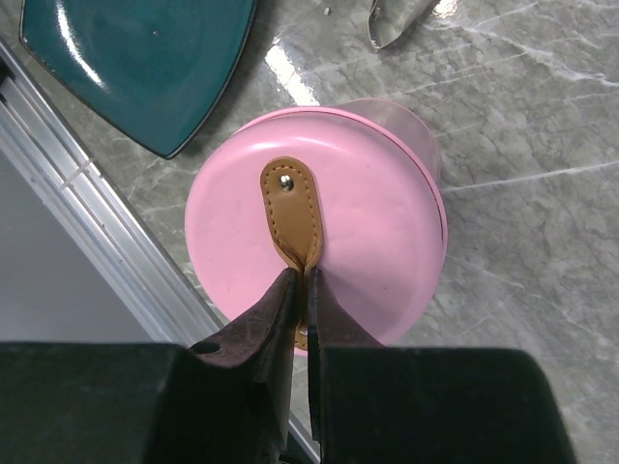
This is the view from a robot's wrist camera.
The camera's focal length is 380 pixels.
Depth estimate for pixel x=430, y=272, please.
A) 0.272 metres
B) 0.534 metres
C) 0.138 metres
C)
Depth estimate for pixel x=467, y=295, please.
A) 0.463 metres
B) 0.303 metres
B)
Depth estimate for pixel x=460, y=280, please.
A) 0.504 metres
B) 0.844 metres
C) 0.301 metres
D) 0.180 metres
C)
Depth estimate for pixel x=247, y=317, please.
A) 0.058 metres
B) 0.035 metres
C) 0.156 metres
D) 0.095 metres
D)
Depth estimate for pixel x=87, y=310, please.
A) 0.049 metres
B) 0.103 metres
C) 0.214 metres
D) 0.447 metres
D)
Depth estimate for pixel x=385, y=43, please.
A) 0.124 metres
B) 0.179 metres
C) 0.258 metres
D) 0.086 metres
C)
